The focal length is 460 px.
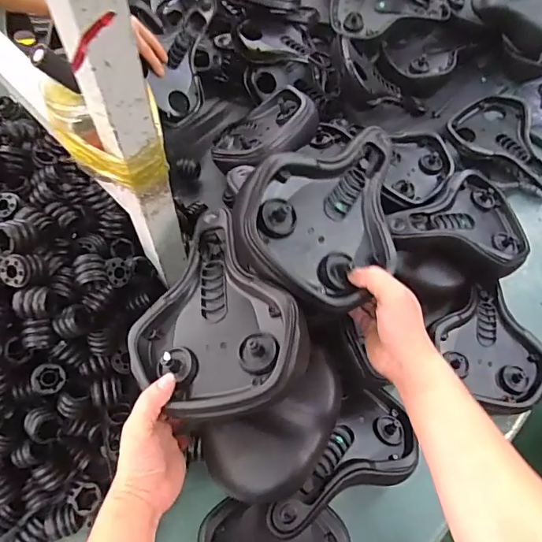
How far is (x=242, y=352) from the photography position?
1.521 ft

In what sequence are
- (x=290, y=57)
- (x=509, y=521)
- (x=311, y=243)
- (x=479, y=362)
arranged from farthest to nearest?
(x=290, y=57) → (x=479, y=362) → (x=311, y=243) → (x=509, y=521)

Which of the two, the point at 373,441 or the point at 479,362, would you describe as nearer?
the point at 373,441

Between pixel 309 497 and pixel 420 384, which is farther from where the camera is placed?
pixel 309 497

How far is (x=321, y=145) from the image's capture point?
82.5 cm

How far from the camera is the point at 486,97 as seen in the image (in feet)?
3.26

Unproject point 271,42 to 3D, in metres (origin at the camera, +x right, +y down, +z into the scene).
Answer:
(0.001, -0.451, 0.901)

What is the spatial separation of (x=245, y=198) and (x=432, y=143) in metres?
0.55

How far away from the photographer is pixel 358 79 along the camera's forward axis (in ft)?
2.88

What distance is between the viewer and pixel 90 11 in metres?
0.30

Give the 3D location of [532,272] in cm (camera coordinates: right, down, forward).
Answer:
(48.5, 0.2, 84.4)

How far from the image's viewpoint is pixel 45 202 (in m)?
0.60

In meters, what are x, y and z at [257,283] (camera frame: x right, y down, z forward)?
(-0.015, 0.013, 0.485)

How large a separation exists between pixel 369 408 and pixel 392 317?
24.8 cm

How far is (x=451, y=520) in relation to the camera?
1.314 feet

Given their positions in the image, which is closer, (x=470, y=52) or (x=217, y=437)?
(x=217, y=437)

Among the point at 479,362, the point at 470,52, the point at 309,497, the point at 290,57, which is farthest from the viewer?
the point at 470,52

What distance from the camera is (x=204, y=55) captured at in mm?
888

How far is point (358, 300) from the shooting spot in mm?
485

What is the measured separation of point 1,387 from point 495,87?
110.4 cm

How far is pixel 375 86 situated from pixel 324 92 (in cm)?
11.1

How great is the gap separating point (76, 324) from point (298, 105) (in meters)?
0.47

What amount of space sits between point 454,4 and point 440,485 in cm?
103.6
